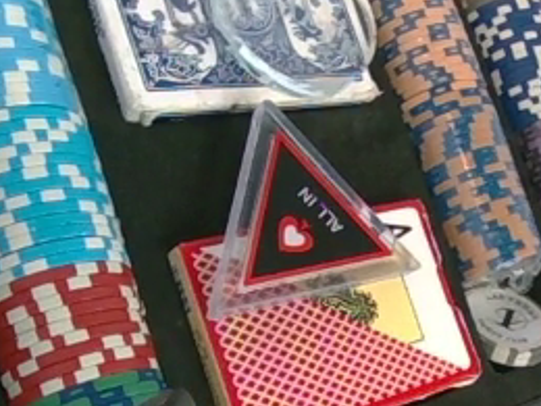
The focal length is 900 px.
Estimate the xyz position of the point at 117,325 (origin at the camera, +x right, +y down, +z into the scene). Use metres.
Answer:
(-0.038, 0.032, 0.244)

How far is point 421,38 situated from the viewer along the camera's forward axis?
33.4cm

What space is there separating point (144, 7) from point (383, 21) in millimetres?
91

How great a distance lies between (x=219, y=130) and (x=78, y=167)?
0.057 m

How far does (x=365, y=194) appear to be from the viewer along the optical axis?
31.2cm

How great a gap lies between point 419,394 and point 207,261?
7.9cm

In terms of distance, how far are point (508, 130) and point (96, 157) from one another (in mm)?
167

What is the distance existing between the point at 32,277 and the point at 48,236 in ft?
0.037

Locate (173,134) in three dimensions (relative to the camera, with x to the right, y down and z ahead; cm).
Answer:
(-2.8, -2.0, 29.0)

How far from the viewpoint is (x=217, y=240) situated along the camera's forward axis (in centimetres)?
27.6

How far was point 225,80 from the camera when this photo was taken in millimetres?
298

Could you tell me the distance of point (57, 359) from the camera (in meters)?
0.236

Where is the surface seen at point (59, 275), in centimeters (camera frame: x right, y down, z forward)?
(-5.1, 1.9, 24.1)

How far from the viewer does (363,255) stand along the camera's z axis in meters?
0.282

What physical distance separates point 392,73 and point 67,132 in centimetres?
12.9

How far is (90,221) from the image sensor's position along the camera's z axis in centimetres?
25.1

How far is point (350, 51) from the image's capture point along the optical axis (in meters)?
0.320

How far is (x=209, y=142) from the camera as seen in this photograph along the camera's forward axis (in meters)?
0.294
